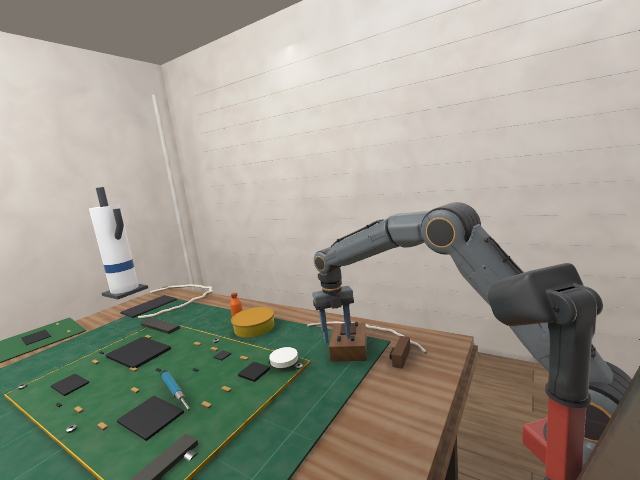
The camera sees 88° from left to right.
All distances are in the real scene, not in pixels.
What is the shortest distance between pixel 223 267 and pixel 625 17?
365.9 cm

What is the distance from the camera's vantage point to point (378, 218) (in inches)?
102.81

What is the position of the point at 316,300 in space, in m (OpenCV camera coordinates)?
(-0.011, 0.194, 1.061)

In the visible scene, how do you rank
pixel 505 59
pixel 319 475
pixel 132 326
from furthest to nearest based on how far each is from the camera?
pixel 505 59 → pixel 132 326 → pixel 319 475

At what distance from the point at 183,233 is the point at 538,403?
10.657 feet

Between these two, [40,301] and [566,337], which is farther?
[40,301]

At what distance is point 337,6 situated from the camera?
7.848ft

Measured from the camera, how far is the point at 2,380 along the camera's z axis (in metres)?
1.319

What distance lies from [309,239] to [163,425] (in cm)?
217.6

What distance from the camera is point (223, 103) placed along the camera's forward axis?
318.9cm

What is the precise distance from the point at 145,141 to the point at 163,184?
1.514 feet

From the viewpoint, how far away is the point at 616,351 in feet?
6.531

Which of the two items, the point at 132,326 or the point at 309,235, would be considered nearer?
the point at 132,326

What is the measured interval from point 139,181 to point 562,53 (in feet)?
11.655

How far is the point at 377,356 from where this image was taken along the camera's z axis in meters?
1.195

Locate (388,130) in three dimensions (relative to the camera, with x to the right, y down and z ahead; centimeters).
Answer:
(49.8, -79.6, 240.7)

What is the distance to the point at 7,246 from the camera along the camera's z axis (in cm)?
253.6

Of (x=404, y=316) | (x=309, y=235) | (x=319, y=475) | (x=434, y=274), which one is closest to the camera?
(x=319, y=475)

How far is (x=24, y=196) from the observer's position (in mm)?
2614

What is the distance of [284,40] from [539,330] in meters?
2.815

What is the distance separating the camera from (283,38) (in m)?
2.684

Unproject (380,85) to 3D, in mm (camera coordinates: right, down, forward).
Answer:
(432, -1102, 2362)

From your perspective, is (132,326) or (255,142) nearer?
(132,326)
